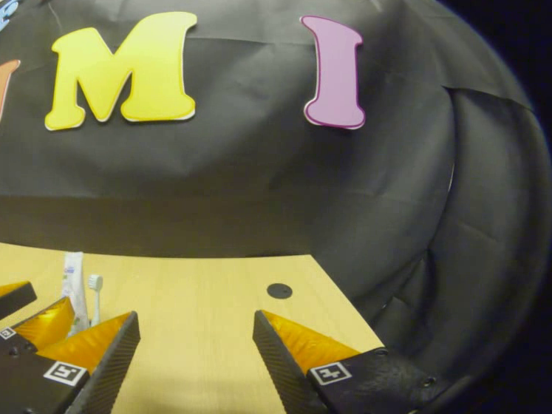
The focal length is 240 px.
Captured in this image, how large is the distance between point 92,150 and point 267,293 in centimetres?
50.2

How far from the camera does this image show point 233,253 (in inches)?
22.70

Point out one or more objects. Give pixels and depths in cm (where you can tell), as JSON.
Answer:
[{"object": "desktop", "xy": [198, 289], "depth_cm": 43.3}, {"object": "toothpaste tube", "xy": [72, 287]}]

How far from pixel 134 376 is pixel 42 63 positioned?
0.769 meters

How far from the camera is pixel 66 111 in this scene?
312 millimetres

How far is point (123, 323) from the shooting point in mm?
102

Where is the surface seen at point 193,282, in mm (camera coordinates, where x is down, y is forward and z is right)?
(182, 455, -166)

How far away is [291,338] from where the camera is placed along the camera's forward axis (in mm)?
109

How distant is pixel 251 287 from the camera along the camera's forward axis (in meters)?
0.474

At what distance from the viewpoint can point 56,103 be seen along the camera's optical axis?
296 mm

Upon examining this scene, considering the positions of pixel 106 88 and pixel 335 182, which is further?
pixel 335 182

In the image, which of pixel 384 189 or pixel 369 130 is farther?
pixel 384 189

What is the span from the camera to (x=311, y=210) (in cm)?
56.7

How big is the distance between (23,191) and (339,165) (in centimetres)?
76.8

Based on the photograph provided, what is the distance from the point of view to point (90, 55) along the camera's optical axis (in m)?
0.286

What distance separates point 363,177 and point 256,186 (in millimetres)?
268

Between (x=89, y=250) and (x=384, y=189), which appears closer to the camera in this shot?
(x=89, y=250)

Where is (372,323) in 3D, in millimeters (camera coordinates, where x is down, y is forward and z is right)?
(468, 737, 406)
